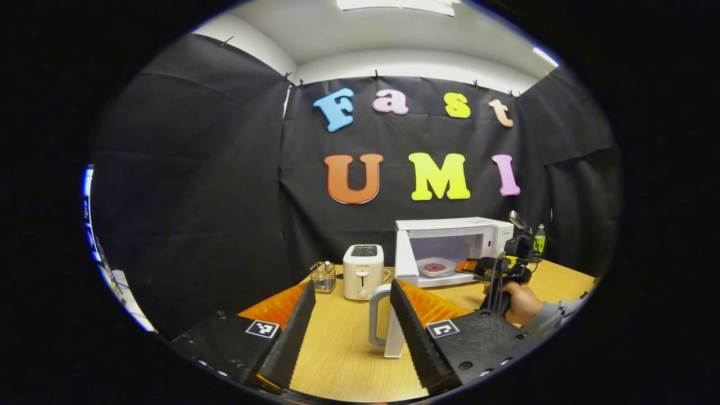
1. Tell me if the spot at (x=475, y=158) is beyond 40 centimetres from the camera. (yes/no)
Yes
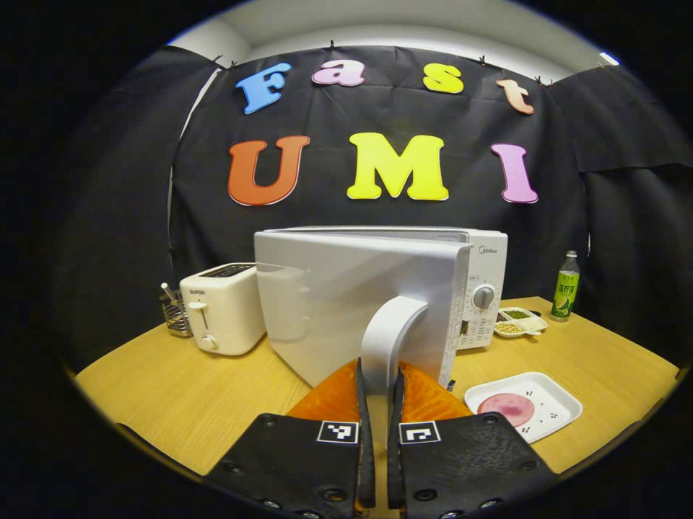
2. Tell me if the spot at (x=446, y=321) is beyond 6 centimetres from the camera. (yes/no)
Yes
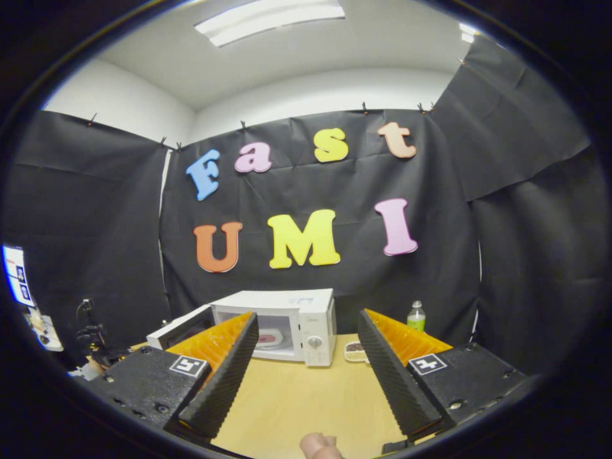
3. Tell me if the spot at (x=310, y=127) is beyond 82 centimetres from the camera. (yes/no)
Yes
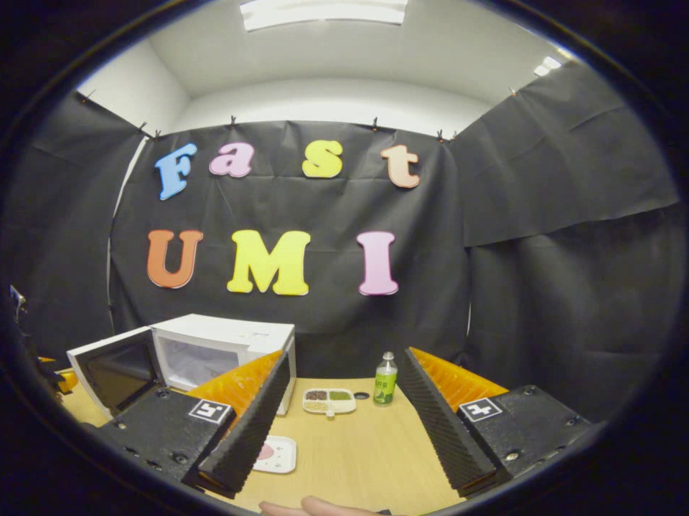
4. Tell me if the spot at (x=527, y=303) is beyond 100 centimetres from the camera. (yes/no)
No
